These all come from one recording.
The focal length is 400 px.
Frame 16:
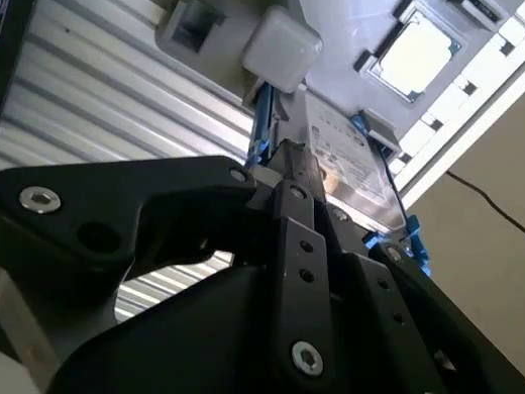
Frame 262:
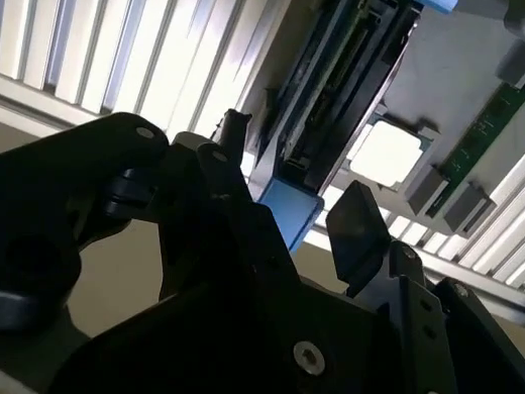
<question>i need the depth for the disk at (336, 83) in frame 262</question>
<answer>It's roughly 126mm from the lens.</answer>
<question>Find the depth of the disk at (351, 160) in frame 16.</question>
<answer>259mm from the camera.</answer>
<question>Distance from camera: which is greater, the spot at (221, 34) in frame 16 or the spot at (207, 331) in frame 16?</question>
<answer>The spot at (221, 34) in frame 16, I'd say.</answer>
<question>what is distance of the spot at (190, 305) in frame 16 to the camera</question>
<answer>The camera is 72mm from the spot at (190, 305) in frame 16.</answer>
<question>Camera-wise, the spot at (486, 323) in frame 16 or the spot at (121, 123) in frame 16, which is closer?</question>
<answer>The spot at (121, 123) in frame 16 is closer to the camera.</answer>
